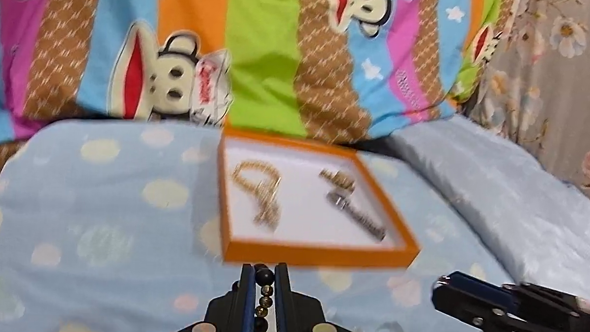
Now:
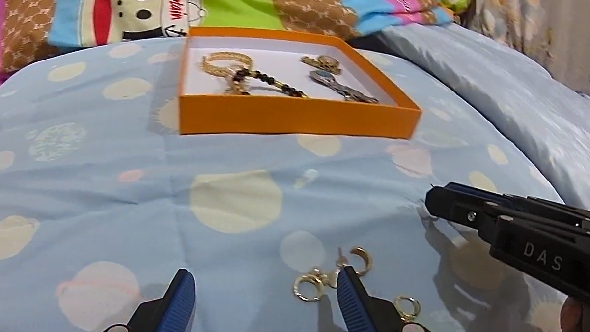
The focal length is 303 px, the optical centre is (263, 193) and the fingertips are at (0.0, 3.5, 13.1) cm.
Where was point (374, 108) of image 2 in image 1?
[382, 253]
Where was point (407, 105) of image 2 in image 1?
[409, 242]
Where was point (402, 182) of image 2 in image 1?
[396, 315]
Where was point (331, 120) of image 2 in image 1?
[346, 259]
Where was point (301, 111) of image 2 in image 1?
[326, 255]
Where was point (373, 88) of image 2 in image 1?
[382, 215]
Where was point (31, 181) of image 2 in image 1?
[84, 289]
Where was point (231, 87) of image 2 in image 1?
[263, 211]
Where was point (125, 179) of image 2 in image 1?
[178, 305]
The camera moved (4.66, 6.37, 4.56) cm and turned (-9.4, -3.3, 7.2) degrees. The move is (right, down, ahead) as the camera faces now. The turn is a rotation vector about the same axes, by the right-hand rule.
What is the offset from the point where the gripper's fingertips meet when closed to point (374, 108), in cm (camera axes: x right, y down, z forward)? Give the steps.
Match in image 1: (382, 253)
Lens distortion: too large to triangulate
Estimated depth ~ 22.7 cm
Right of the camera ~ 9.0 cm
Down from the camera ~ -6.8 cm
From the fingertips = (right, down, depth) - fingertips = (9.0, -6.8, 22.7) - (0.0, 3.5, 13.1) = (9.0, -10.3, 9.6) cm
Between the fingers? no
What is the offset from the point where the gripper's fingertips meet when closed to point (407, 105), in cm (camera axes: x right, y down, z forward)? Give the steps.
Match in image 1: (409, 242)
Lens distortion: too large to triangulate
Estimated depth ~ 25.7 cm
Right of the camera ~ 13.8 cm
Down from the camera ~ -8.4 cm
From the fingertips = (right, down, depth) - fingertips = (13.8, -8.4, 25.7) - (0.0, 3.5, 13.1) = (13.8, -11.9, 12.6) cm
Between the fingers? no
